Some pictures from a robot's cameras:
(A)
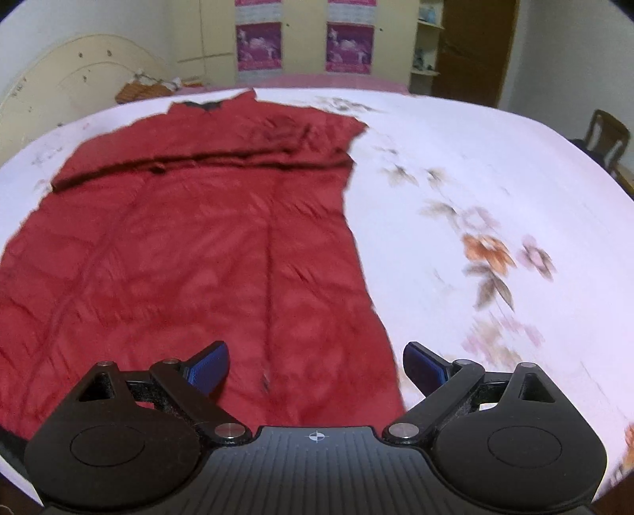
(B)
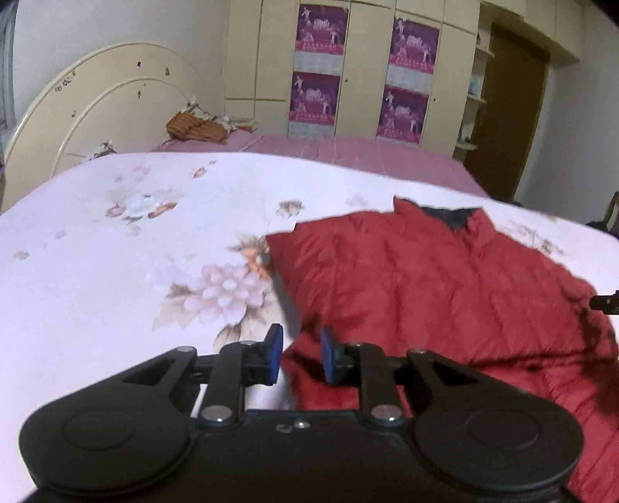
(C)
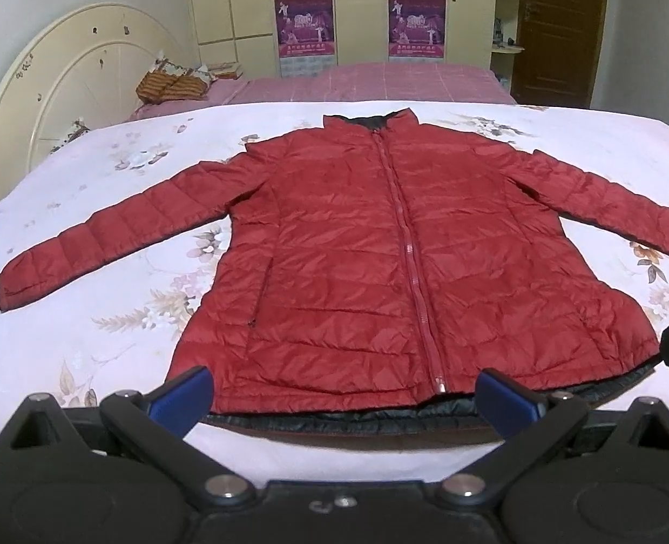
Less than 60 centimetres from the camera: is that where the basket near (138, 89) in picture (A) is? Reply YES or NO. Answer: NO
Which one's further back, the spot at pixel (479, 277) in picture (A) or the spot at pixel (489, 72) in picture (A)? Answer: the spot at pixel (489, 72) in picture (A)
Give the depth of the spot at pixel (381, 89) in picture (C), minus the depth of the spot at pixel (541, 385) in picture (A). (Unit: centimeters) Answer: 169.2 centimetres
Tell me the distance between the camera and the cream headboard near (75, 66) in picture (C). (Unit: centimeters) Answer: 124.9 centimetres
